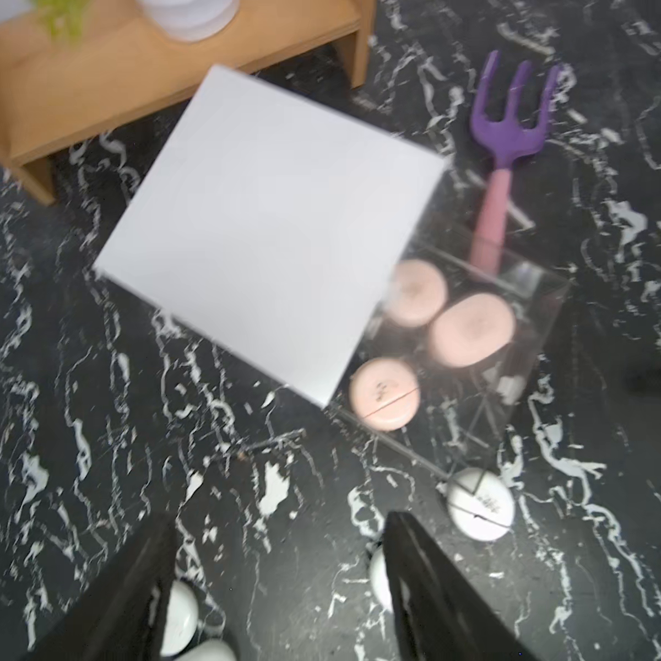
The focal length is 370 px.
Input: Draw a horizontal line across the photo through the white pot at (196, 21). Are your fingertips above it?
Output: No.
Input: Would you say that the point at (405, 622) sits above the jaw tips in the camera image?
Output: No.
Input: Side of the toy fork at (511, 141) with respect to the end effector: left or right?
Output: right
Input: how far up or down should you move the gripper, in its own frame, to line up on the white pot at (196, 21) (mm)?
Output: You'd move 163 mm up.
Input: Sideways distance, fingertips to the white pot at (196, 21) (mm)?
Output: 75 mm to the left, roughly.
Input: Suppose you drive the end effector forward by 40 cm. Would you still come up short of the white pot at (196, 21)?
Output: no
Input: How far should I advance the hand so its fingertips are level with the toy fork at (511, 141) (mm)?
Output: Around 334 mm forward.
